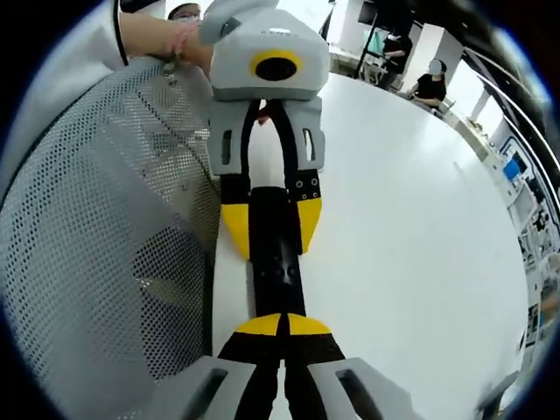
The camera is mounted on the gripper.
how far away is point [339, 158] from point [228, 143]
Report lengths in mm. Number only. 168
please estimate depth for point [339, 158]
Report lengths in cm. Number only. 23.8
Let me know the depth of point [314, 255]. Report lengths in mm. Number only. 167
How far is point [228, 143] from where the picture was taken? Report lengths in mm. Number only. 126
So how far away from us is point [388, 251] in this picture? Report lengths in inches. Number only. 7.0
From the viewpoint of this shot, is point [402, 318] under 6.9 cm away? no
